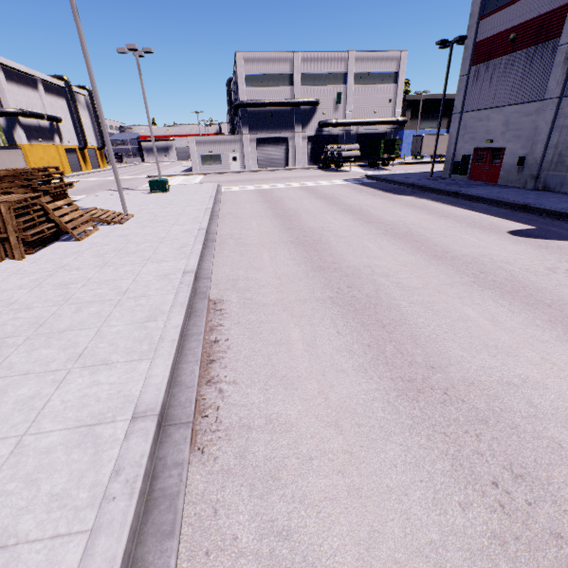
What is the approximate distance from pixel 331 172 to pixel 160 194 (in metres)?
24.1

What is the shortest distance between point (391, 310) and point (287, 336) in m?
2.42

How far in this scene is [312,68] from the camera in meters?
44.0

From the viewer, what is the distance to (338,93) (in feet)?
150

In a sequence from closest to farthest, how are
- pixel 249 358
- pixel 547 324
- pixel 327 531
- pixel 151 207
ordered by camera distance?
pixel 327 531 → pixel 249 358 → pixel 547 324 → pixel 151 207

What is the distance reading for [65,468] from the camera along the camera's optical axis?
3222mm

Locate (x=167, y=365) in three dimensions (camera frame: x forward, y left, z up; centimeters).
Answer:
(471, 183, -128)

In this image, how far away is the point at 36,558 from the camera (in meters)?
2.50

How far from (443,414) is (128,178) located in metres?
49.8

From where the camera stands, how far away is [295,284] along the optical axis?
8012 millimetres

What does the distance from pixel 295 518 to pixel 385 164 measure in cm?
4785

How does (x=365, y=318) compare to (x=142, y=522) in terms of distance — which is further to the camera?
(x=365, y=318)

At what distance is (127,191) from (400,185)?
77.7 ft

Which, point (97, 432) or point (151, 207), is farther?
point (151, 207)

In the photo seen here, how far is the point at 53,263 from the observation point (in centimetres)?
956

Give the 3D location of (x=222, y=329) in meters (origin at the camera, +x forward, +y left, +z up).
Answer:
(6.15, 1.26, -0.93)

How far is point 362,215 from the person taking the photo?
15.4 m

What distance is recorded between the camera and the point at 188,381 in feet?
15.4

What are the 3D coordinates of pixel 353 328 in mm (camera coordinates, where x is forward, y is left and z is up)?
(6016, -1369, -885)

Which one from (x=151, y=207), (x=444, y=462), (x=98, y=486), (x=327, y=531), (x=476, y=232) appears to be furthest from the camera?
(x=151, y=207)

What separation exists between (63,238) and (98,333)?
9.17m

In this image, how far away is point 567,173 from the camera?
1740 cm

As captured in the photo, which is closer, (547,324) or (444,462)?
(444,462)
